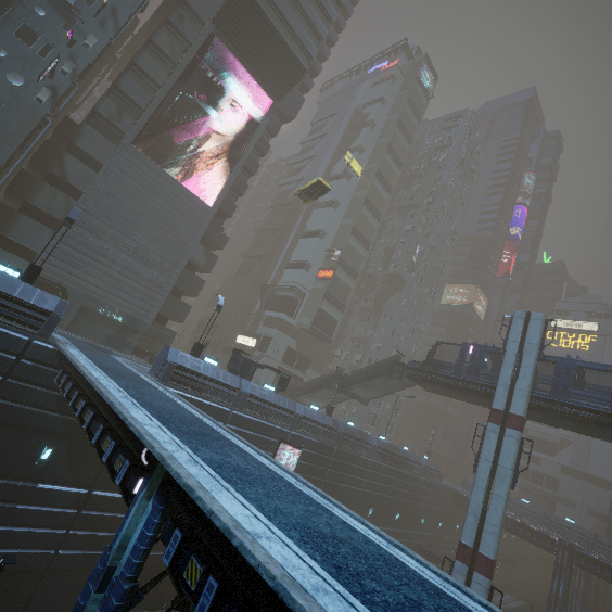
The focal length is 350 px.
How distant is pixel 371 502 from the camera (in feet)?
118

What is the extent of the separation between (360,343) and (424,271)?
61.2 feet

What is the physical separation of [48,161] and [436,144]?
75772 millimetres

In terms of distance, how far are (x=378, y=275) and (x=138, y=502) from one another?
2520 inches

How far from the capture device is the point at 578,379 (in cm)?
2764

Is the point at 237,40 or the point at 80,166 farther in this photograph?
the point at 237,40

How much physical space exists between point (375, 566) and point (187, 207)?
1243 inches

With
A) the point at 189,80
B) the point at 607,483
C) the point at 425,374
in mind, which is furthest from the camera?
the point at 607,483

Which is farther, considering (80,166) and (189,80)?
(189,80)

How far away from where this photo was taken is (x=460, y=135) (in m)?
74.1

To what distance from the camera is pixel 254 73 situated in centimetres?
3515

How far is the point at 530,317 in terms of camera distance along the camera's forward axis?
87.1 feet

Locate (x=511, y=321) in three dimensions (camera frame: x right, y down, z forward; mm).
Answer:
(16567, 1216, 27495)

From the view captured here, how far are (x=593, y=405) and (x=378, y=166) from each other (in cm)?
4749

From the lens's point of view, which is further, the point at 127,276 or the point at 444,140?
the point at 444,140

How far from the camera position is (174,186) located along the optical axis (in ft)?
102

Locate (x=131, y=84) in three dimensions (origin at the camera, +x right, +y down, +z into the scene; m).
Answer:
(-15.45, -19.83, 30.67)

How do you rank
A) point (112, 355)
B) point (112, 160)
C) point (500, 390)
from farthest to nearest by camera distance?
point (112, 160) > point (500, 390) > point (112, 355)

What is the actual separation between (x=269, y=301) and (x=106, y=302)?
2960 centimetres

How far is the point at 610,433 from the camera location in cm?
2270

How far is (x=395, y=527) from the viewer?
1568 inches

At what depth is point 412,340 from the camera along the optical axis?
215ft

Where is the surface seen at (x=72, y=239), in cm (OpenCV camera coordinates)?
(-1749, -507, 2638)
